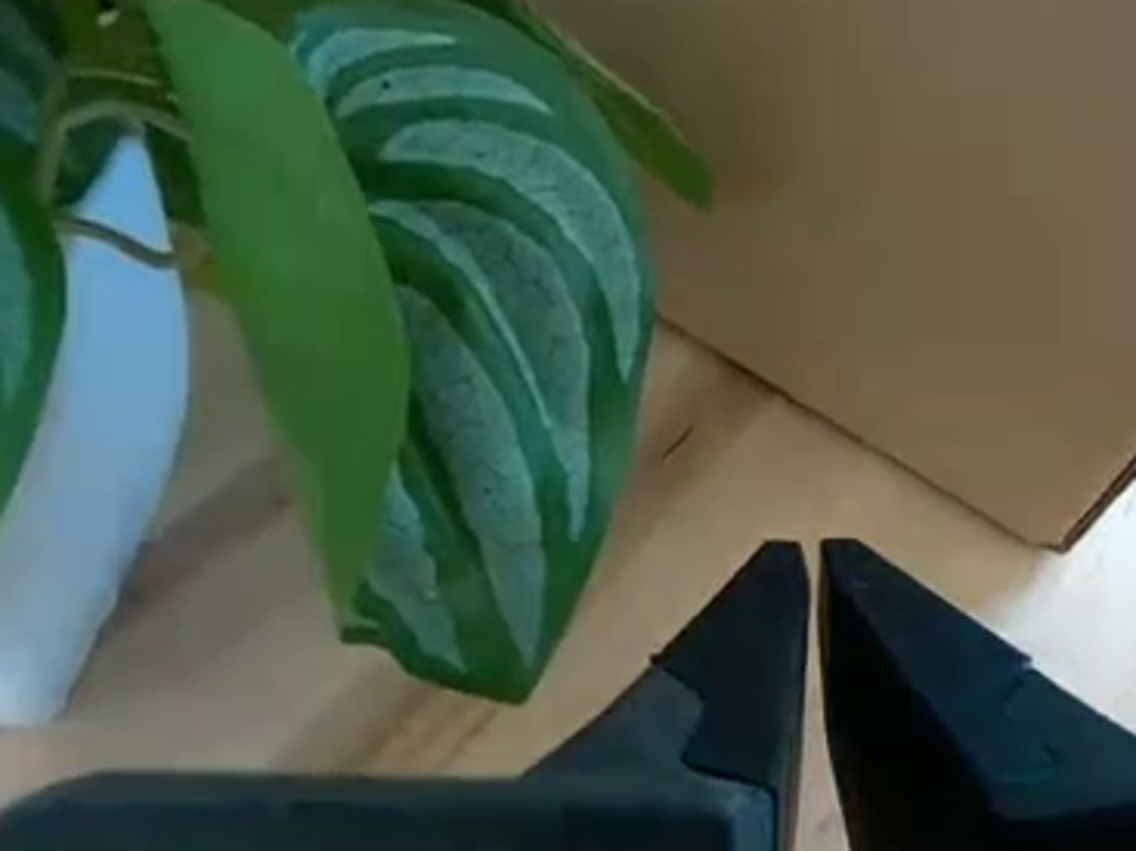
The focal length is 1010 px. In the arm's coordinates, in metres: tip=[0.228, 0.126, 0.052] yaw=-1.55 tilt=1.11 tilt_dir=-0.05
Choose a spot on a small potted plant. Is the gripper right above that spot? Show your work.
Small potted plant: pixel (187, 63)
Where the gripper would land: (734, 804)
Error right in the image ~ -0.064 m
Error up in the image ~ 0.021 m
Image right, in the arm's axes = (cos(yaw), sin(yaw)) = (cos(-1.55), sin(-1.55)) = (0.021, -1.000)
Image up, in the arm's axes = (-sin(yaw), cos(yaw)) = (1.000, 0.021)
Move = error right * image right + error up * image up = -0.064 * (0.021, -1.000) + 0.021 * (1.000, 0.021) = (0.020, 0.064) m
New position = tip + move = (0.228, 0.126) + (0.020, 0.064) = (0.248, 0.190) m
Length of the move = sqrt(0.020**2 + 0.064**2) = 0.067 m
Lined up (within 0.02 m)? 0.067 >= 0.02, so no
